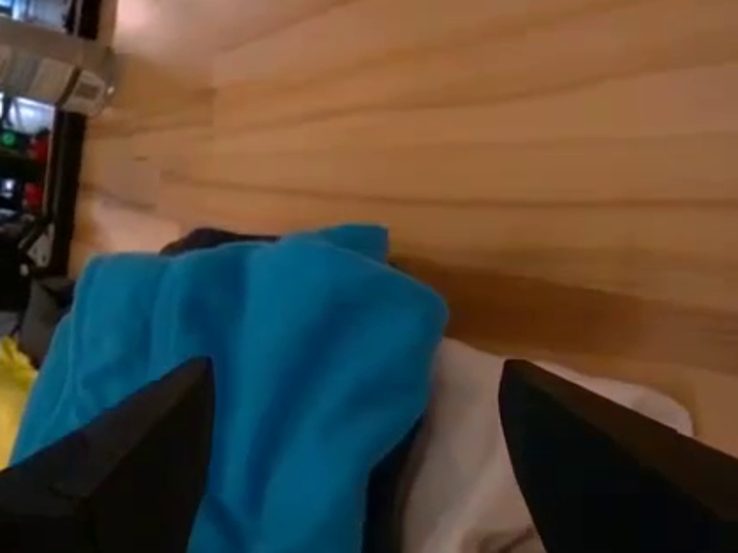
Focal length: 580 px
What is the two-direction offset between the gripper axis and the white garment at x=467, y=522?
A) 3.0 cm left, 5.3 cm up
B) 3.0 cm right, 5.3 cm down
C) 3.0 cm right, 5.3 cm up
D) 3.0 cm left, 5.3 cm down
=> B
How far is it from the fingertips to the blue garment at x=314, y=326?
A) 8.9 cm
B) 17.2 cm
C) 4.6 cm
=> C
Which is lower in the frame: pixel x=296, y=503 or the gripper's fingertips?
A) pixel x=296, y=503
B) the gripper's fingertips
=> A
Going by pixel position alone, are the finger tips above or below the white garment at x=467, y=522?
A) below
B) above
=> B
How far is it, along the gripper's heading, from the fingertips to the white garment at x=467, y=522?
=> 1.8 cm
